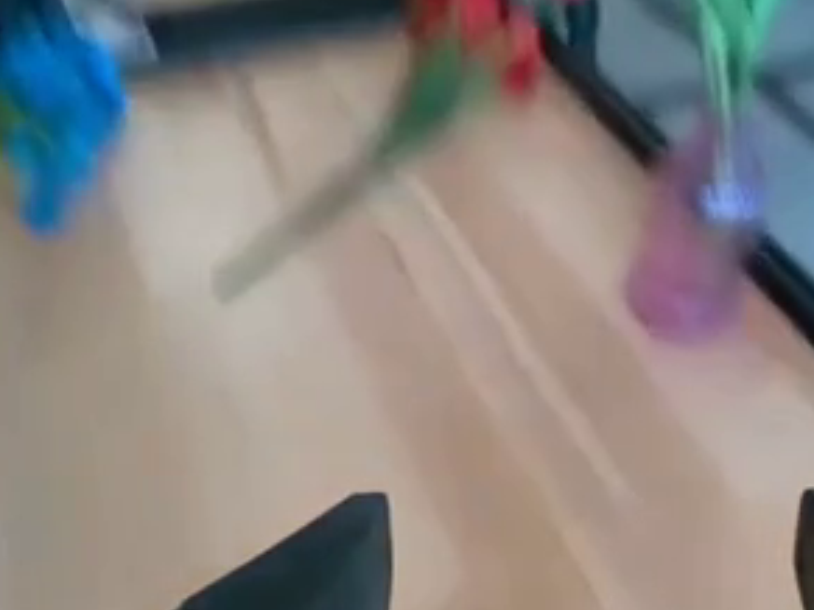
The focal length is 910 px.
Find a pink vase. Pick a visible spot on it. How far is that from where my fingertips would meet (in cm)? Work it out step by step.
Where the fingertips would meet: at (582, 545), depth ≈ 10.9 cm
Pink vase: at (703, 228), depth ≈ 47.3 cm
Forward = object depth − fingertip depth = 47.3 − 10.9 = 36.4 cm
Right of the fingertips ≈ 9.9 cm
Down from the fingertips ≈ -10.4 cm
Total distance = √(forward² + right² + down²) = √(36.4² + 9.9² + (-10.4)²) = 39.1 cm
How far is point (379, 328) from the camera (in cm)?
52.1
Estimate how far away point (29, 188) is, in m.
0.572
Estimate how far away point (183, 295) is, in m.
0.531
